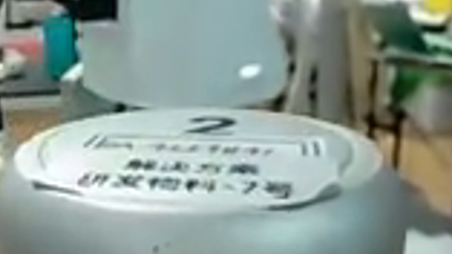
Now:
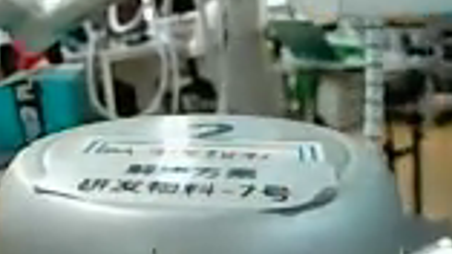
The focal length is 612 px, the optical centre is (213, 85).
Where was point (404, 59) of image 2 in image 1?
out of view
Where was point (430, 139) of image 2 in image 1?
out of view
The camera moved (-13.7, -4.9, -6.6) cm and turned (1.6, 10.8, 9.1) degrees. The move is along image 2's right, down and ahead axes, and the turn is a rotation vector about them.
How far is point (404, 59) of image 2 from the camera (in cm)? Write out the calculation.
In image 1: out of view, so can't triangulate
Estimated depth ≈ 228.5 cm
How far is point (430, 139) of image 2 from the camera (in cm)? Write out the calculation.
In image 1: out of view, so can't triangulate
Estimated depth ≈ 380.3 cm
